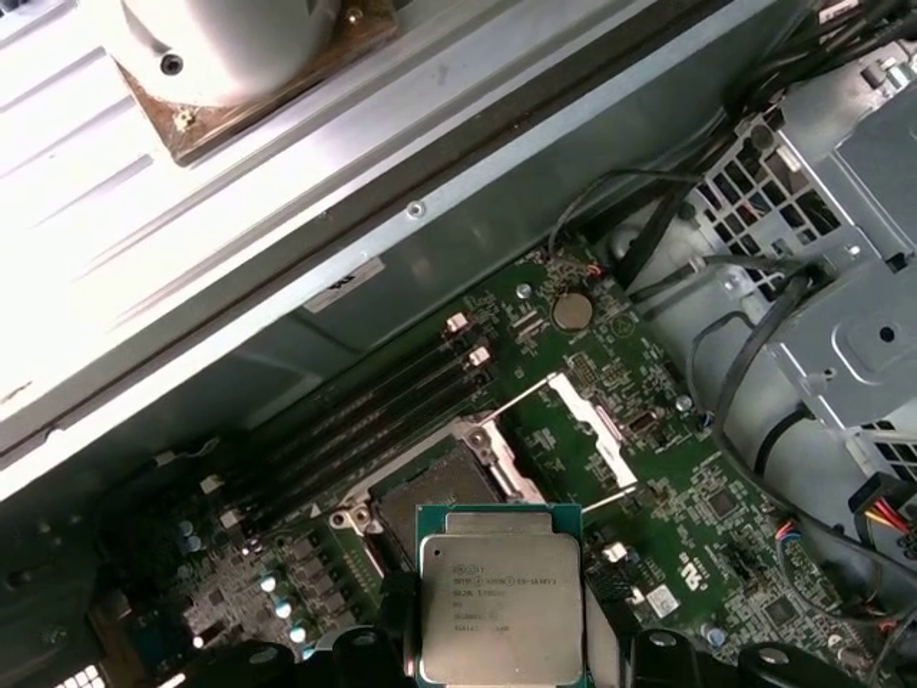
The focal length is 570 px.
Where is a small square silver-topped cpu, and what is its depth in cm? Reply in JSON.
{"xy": [502, 586], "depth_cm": 14.2}
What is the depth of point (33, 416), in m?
0.15
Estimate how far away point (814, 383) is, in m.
0.21
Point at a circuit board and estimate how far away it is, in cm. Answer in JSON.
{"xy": [679, 541], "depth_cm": 28.5}
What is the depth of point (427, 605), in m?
0.14
